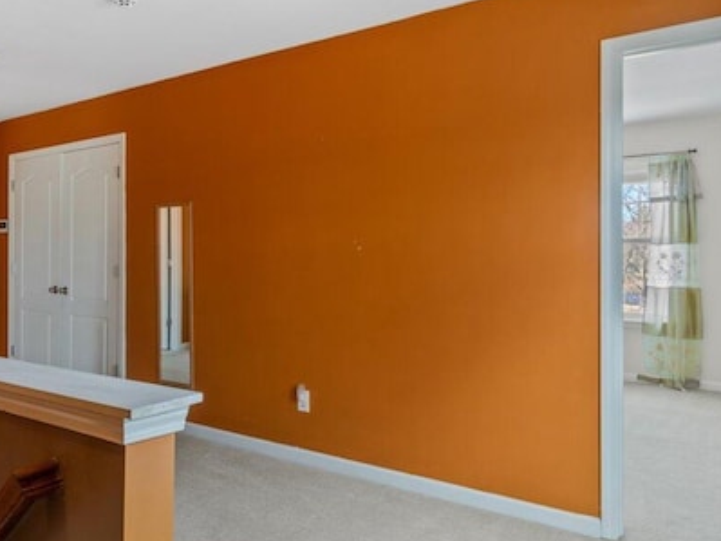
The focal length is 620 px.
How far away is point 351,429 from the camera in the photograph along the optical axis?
11.1 ft

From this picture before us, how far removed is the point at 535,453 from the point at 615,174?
1.26m

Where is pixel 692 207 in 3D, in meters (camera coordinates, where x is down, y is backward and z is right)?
(-0.55, -5.82, 2.85)

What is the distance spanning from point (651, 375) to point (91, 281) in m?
5.04

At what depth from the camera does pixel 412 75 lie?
3203mm

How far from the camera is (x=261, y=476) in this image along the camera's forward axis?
331cm

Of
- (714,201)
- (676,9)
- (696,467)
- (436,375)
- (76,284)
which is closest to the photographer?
(676,9)

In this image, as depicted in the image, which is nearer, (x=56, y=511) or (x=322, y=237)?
(x=56, y=511)

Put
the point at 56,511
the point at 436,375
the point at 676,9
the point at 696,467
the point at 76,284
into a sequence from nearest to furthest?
the point at 56,511
the point at 676,9
the point at 436,375
the point at 696,467
the point at 76,284

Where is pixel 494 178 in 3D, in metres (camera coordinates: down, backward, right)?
(-0.43, -2.99, 0.61)

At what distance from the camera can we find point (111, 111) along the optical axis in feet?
14.7

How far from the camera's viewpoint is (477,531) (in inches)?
109

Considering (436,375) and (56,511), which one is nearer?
(56,511)

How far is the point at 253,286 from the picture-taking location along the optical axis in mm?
3746

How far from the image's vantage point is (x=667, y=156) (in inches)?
235

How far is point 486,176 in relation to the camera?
9.88 ft

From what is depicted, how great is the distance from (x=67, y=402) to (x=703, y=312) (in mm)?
5865

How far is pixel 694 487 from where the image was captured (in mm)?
3445

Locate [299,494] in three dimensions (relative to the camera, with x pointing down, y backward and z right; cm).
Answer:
(112, -308, -31)

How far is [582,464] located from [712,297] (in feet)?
12.1

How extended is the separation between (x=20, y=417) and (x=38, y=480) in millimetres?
186

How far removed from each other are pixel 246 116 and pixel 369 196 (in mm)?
1025

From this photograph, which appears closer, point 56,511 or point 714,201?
point 56,511
